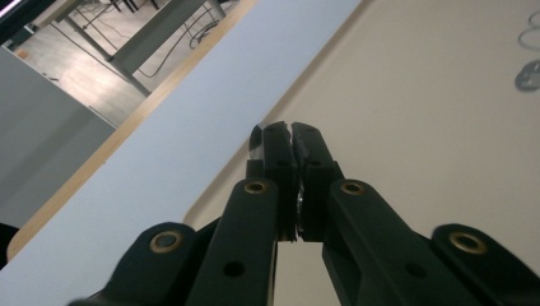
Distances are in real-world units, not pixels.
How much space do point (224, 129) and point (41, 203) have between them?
5.662 feet

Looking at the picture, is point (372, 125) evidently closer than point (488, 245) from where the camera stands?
No

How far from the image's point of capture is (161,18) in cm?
173.6

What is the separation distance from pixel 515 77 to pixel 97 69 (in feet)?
11.626

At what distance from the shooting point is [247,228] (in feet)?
0.206

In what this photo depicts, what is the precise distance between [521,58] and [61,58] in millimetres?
5013

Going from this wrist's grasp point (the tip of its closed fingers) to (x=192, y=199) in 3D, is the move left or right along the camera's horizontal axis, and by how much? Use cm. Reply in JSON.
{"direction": "left", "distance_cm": 8.4}

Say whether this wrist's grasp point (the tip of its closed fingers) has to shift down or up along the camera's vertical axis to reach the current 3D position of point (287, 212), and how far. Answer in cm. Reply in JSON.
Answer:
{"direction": "down", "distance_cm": 2.4}

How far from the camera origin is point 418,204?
0.185 metres

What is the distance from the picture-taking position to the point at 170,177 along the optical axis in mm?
320

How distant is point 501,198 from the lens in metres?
0.166

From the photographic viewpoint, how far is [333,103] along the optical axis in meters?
0.269

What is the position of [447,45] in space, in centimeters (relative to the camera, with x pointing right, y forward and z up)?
(16.1, 24.8, 9.8)

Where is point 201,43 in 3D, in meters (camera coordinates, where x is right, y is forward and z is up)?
(-0.134, 0.543, 0.215)

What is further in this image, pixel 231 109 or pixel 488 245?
pixel 231 109

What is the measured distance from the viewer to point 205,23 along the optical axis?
7.572 feet

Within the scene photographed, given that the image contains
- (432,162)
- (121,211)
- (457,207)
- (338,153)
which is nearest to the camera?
(457,207)

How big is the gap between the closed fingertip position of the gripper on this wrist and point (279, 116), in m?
0.186

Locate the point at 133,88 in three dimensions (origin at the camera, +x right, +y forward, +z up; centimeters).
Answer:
(-111.1, 223.2, 52.4)

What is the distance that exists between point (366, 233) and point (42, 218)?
0.542 meters

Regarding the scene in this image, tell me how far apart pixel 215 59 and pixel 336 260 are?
0.410 metres

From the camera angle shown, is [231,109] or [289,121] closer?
[289,121]

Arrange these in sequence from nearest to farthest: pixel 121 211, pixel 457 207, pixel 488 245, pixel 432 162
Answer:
1. pixel 488 245
2. pixel 457 207
3. pixel 432 162
4. pixel 121 211

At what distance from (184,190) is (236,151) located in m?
0.077

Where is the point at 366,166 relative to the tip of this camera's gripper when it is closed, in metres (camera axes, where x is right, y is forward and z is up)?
(0.071, 0.109, -0.015)

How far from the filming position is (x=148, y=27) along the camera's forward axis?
1.696 m

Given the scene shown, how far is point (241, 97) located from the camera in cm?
34.5
